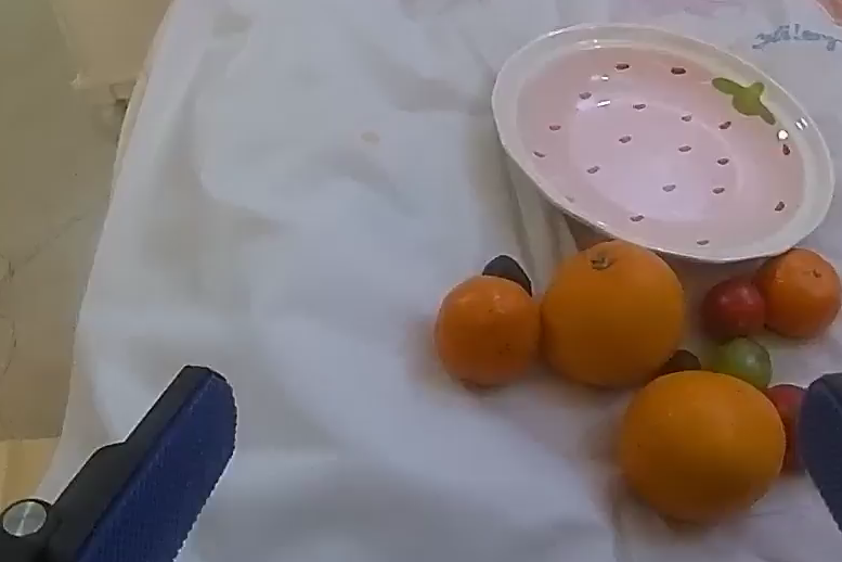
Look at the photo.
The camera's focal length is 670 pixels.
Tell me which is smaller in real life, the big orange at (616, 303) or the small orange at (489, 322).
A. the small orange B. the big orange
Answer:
A
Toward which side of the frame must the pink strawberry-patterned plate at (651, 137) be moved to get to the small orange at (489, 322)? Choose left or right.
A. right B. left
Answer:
B
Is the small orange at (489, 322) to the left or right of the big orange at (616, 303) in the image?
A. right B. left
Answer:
B
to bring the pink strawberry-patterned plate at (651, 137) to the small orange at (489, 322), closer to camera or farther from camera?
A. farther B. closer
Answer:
B
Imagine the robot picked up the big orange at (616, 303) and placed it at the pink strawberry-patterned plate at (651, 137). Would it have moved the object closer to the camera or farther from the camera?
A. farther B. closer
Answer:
A
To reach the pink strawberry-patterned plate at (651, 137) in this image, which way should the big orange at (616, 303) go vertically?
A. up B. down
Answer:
A
